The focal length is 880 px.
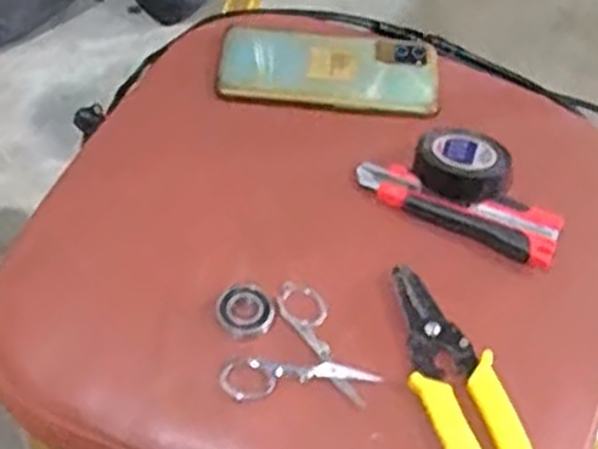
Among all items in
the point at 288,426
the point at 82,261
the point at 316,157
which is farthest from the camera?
the point at 316,157

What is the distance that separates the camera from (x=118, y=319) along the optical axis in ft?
1.757

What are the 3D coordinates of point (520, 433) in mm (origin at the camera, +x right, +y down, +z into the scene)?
(126, 118, 490)

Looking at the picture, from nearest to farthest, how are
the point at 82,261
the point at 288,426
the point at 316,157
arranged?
the point at 288,426, the point at 82,261, the point at 316,157

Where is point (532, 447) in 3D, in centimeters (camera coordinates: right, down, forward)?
(13.1, 12.5, 48.5)

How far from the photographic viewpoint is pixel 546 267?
559mm

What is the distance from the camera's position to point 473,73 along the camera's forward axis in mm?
655

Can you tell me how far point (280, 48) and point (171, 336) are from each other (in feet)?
0.820

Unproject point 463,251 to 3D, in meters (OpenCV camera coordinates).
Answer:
(0.107, 0.017, 0.568)

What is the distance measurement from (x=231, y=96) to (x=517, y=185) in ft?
0.704

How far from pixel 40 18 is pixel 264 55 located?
34.79 inches

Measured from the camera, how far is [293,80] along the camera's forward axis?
2.134 feet

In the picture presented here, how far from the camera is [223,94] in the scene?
0.646 meters

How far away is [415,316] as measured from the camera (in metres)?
0.536

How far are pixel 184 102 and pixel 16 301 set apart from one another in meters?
0.191

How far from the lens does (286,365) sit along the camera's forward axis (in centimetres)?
51.8

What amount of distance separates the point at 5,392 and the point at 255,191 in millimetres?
200

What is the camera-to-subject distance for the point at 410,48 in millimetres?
670

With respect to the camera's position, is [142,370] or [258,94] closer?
[142,370]

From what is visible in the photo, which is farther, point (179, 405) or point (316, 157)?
point (316, 157)

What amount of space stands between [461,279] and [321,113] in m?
0.165

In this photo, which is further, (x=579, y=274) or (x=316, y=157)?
(x=316, y=157)

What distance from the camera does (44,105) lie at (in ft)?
4.177
